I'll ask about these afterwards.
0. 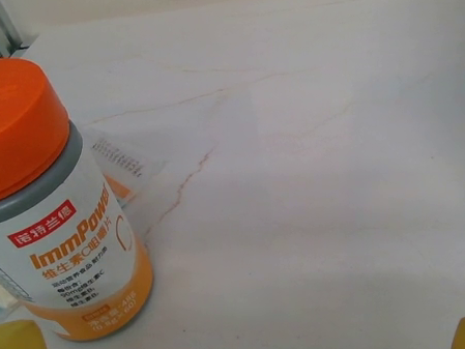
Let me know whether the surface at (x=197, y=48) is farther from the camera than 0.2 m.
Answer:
Yes
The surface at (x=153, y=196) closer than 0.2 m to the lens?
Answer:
No
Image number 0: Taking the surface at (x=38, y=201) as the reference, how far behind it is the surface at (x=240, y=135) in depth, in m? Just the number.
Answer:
0.138
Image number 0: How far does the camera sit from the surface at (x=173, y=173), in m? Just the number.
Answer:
0.247
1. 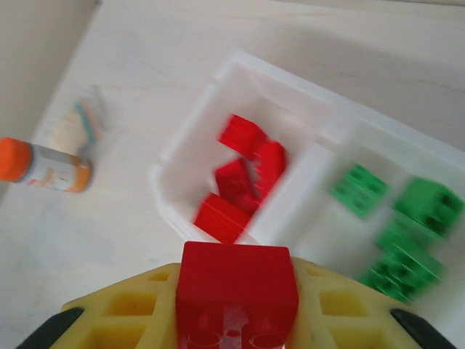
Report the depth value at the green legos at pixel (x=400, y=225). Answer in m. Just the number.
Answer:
0.215
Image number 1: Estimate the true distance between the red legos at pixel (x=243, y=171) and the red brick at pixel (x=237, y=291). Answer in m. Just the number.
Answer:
0.219
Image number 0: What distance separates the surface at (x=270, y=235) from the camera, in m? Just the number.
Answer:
0.203
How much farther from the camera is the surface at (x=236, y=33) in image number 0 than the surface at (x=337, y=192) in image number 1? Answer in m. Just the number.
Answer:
0.136
